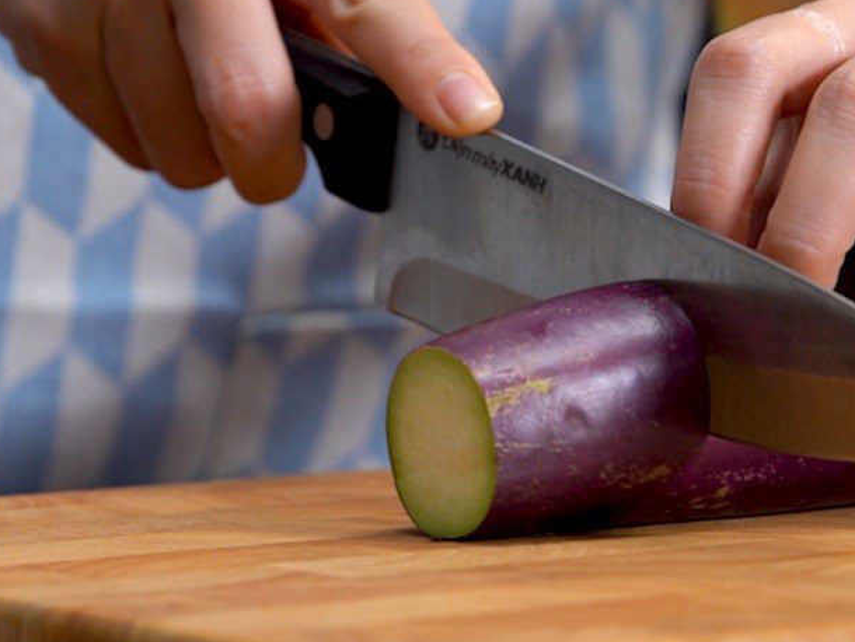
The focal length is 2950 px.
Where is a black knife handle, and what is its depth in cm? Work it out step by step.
Position in the image: (345, 121)
Endpoints: (296, 31), (381, 212)
Size in the image = √((381 - 296)² + (212 - 31)²) = 200 px
True size ≈ 4.8 cm
Depth = focal length × true size / size in the image = 2950 × 4.8 / 200 = 70.8 cm
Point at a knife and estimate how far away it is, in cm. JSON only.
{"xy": [597, 237], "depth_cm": 64.6}
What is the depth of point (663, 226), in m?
0.630
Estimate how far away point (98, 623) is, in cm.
52.3
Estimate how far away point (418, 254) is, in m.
0.696
